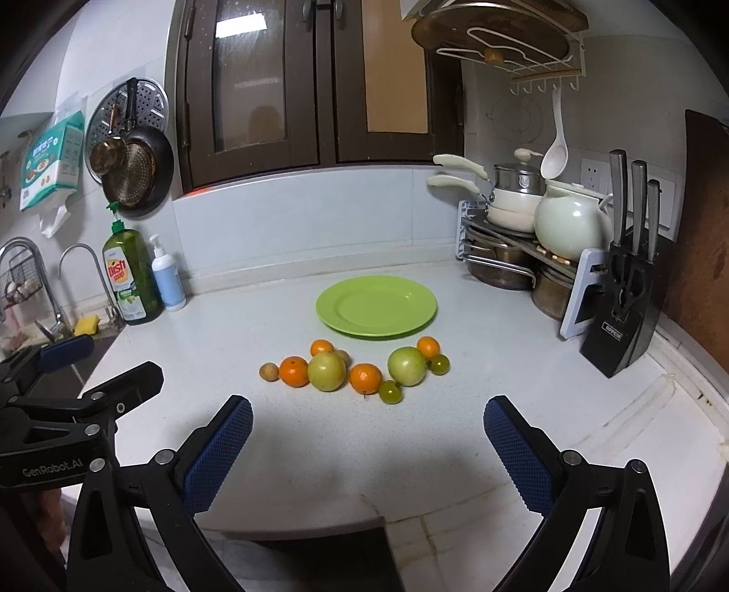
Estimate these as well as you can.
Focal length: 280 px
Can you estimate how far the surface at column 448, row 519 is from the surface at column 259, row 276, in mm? 632
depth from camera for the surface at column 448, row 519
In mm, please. 200
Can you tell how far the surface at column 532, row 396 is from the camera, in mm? 321
